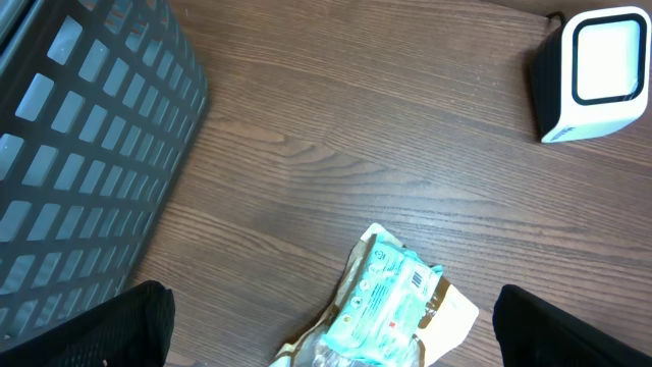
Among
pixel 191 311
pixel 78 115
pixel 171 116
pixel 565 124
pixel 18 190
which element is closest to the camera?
pixel 18 190

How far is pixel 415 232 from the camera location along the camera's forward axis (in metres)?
0.393

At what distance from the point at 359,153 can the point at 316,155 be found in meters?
0.053

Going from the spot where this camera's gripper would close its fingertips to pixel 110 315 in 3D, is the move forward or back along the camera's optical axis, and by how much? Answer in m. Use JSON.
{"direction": "back", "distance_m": 0.022}

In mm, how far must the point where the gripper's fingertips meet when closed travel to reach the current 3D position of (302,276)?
306

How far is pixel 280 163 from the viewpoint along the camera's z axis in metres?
0.414

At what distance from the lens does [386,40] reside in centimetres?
43.4

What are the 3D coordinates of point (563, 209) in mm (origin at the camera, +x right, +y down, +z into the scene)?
(281, 29, 390)

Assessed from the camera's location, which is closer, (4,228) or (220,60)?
(4,228)

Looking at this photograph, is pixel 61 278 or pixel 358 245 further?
pixel 358 245

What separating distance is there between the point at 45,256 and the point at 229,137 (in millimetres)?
234

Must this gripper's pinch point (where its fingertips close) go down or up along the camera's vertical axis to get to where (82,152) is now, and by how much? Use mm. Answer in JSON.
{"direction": "up", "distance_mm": 56}

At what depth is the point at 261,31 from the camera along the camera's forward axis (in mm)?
444

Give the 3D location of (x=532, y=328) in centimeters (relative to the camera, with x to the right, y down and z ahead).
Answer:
(4.8, 3.4, 7.7)

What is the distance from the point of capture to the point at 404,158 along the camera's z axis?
40.8 cm

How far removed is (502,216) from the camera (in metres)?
0.392

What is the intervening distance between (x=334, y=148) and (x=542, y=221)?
0.263m

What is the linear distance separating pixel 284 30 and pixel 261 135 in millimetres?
149

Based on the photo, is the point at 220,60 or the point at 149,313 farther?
the point at 220,60

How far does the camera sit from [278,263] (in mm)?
395

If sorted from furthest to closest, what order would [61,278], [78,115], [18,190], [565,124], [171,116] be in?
[565,124] > [171,116] > [61,278] > [78,115] > [18,190]

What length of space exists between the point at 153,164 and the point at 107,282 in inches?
4.88

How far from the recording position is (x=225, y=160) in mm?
417

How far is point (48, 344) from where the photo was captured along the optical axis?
0.061m

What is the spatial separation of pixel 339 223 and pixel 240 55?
0.258 metres

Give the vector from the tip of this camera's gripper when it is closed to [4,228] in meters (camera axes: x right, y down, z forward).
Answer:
(-0.187, -0.008, 0.096)

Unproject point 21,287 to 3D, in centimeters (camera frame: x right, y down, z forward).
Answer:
(-20.6, 6.9, 22.0)
